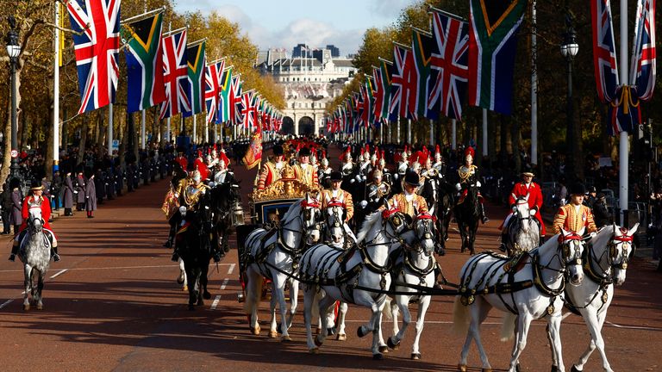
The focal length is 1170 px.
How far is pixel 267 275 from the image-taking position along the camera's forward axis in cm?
1534

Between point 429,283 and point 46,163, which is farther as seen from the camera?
point 46,163

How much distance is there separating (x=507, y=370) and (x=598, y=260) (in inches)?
62.9

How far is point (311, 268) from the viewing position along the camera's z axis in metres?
14.2

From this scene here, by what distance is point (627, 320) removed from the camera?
54.2 ft

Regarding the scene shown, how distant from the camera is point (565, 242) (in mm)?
11805

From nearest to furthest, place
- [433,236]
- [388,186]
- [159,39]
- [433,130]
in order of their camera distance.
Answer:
[433,236]
[388,186]
[159,39]
[433,130]

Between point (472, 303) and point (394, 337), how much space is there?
1.02 metres

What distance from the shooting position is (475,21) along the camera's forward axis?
3212 cm

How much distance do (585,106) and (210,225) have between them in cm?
3869

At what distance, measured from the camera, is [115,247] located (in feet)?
92.7

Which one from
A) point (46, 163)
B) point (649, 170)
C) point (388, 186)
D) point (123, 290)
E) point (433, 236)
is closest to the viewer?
point (433, 236)

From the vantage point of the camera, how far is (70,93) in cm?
5138

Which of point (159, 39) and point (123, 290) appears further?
point (159, 39)

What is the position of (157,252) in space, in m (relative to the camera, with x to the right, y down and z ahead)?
(-4.01, 1.54, 26.88)

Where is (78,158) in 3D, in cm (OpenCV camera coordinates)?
(-1258, -135, 5816)

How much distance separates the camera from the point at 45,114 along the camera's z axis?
209ft

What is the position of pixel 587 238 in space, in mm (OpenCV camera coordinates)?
(2728, 564, 12398)

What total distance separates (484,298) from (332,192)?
12.8ft

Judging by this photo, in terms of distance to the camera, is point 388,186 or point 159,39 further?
point 159,39

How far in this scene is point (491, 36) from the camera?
104ft

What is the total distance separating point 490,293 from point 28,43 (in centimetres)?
3100

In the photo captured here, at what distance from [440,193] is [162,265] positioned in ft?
20.7
